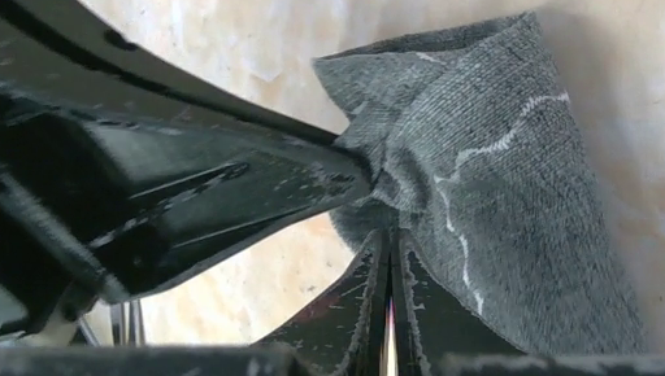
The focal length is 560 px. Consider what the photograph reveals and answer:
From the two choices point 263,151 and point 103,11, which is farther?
point 103,11

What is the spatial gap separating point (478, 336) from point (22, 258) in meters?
0.135

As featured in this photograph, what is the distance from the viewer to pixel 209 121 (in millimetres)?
154

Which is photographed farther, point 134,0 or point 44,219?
point 134,0

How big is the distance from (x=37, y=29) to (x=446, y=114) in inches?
4.24

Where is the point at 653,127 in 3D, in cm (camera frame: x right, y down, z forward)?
(8.0, -1.5, 12.9)

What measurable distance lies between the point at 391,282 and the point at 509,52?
0.195 feet

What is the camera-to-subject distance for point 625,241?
5.49 inches

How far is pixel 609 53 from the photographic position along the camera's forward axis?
0.135 m

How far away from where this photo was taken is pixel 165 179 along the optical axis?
166mm

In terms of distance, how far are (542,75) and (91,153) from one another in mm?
120

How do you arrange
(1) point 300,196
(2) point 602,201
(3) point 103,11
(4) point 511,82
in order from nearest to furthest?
1. (4) point 511,82
2. (2) point 602,201
3. (1) point 300,196
4. (3) point 103,11

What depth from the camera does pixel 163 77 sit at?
16.3cm

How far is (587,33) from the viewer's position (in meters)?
0.139

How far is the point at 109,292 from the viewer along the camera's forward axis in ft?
0.567

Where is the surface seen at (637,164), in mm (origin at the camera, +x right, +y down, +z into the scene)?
(78, -6, 134)

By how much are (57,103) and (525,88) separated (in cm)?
11.0

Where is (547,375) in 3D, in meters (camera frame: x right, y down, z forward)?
(0.012, 0.011, 0.032)

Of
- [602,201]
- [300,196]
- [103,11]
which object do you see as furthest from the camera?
[103,11]

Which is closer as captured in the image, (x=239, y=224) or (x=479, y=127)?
(x=479, y=127)

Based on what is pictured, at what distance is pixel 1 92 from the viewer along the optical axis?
0.449 feet

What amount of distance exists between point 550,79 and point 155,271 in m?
0.126

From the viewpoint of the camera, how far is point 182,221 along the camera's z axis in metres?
0.173
